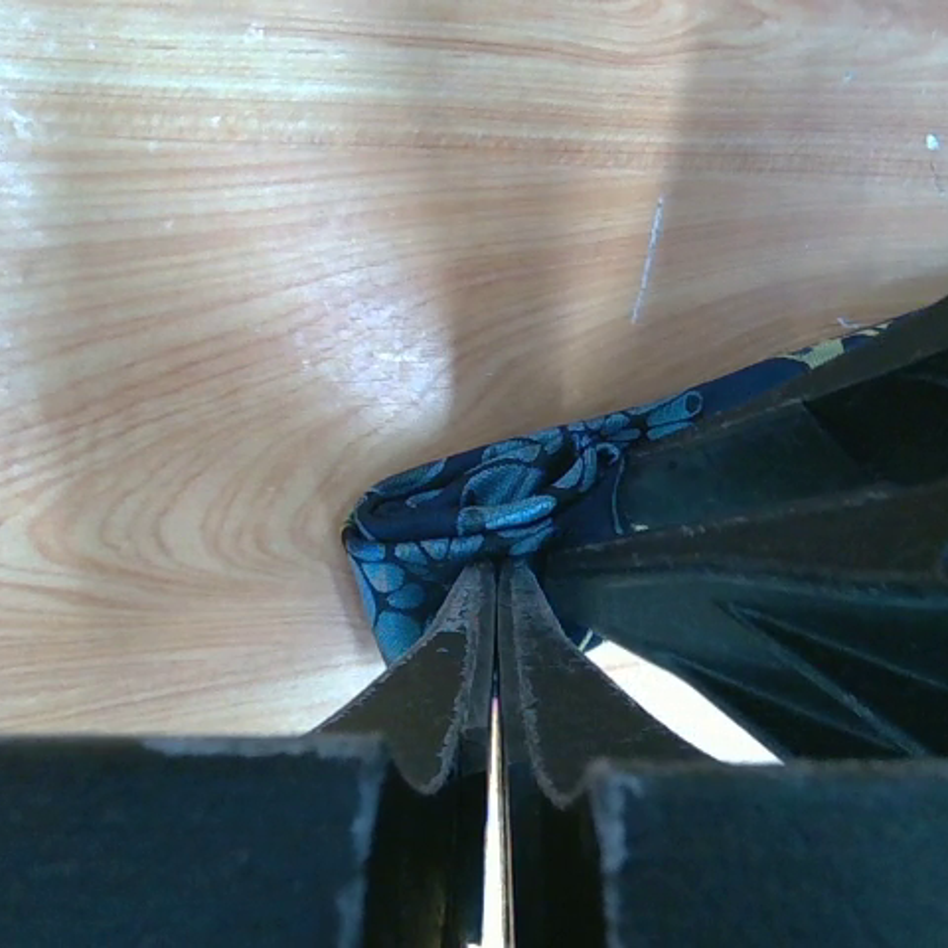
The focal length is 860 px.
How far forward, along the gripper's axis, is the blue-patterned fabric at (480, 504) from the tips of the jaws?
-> 0.7 cm
